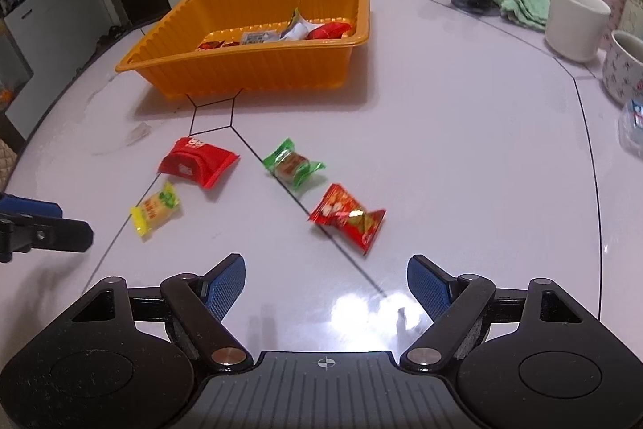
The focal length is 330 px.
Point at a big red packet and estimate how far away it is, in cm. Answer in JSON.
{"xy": [200, 162], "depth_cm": 25.5}
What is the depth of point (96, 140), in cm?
34.1
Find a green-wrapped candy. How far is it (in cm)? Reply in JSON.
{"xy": [293, 164], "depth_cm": 25.2}
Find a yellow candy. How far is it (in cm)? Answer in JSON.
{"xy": [155, 208], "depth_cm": 24.6}
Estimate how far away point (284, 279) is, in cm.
21.4
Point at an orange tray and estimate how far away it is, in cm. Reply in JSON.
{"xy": [255, 68], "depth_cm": 30.9}
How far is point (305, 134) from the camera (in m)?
0.29
